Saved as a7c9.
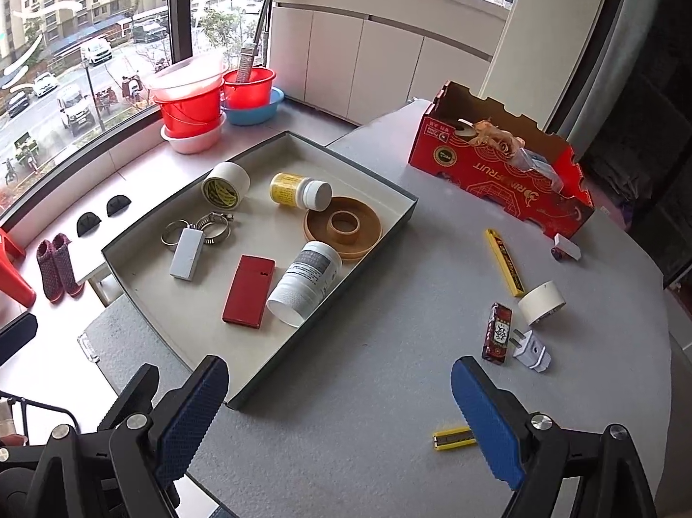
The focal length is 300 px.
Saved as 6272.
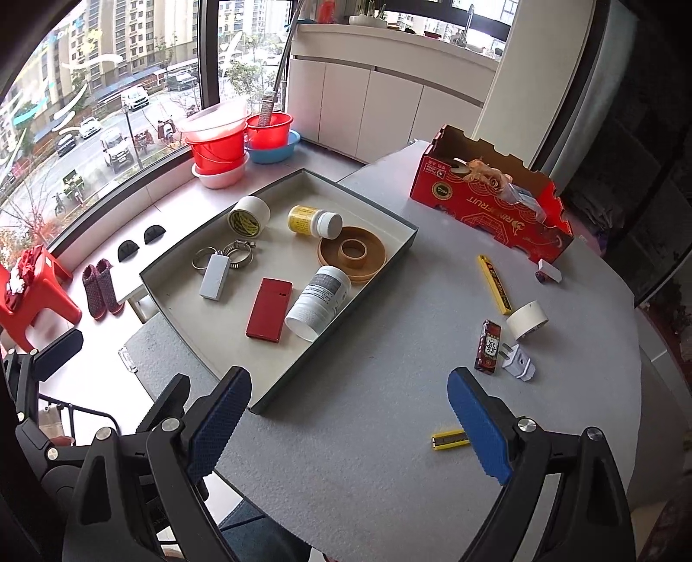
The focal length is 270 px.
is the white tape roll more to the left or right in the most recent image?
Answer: right
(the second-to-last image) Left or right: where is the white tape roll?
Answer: right
